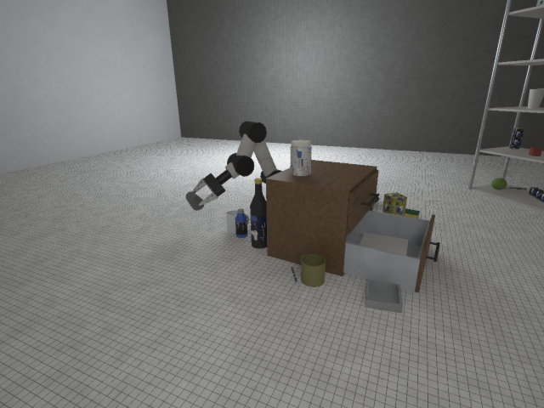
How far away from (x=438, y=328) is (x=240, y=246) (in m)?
0.802

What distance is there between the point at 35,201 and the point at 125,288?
135.1cm

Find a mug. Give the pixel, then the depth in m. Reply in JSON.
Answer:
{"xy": [313, 273], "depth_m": 1.073}

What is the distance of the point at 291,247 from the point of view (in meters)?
1.229

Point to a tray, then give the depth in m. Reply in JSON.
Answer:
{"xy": [383, 296], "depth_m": 1.035}

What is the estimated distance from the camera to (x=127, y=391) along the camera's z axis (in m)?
0.720

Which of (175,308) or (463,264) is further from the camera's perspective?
(463,264)

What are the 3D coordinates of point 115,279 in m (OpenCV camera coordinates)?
(-0.573, 0.275, 1.152)

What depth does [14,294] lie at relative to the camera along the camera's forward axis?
107.2cm

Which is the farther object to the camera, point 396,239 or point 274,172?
point 274,172

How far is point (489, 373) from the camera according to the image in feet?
2.475

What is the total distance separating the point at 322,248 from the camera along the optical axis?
1.158 meters

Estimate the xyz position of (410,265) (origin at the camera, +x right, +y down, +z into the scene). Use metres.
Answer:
(0.451, 0.200, 1.025)

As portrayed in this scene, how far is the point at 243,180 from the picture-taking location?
238.9 centimetres

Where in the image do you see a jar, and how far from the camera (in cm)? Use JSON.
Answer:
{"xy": [300, 158], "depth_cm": 118.0}

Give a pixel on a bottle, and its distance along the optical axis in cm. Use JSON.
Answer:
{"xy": [240, 224], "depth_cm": 143.9}

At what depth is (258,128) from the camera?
5.090 ft

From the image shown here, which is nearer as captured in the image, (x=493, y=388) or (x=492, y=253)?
(x=493, y=388)

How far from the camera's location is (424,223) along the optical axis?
1308mm

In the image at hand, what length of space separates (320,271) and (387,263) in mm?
227

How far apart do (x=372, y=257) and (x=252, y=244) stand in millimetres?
516
